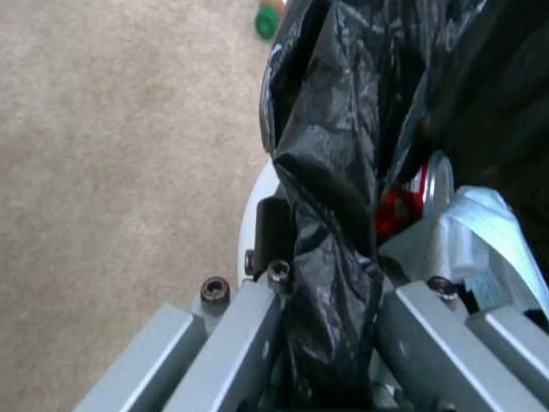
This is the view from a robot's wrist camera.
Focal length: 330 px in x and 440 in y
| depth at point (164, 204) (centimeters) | 42.5 |
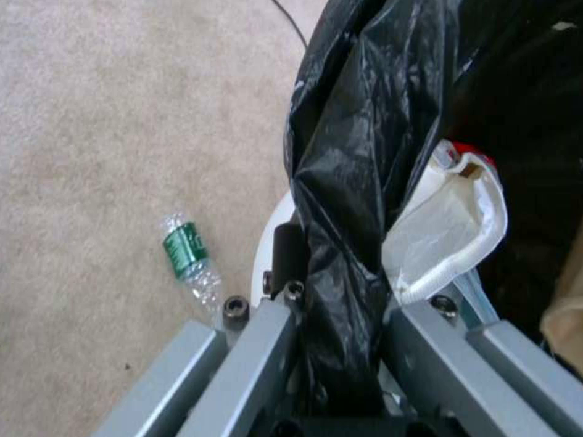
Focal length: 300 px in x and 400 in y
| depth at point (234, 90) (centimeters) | 73.1 |
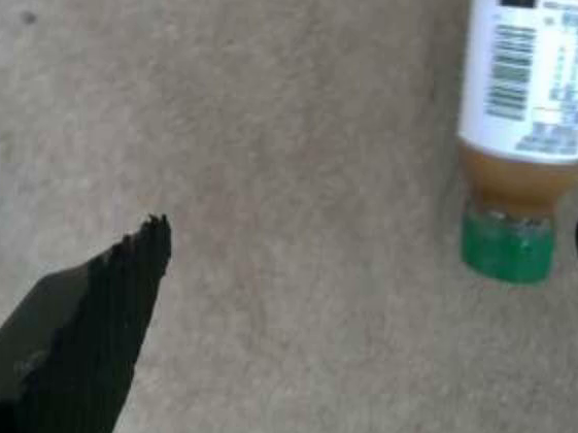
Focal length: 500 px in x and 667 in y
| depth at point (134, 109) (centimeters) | 26.5 |
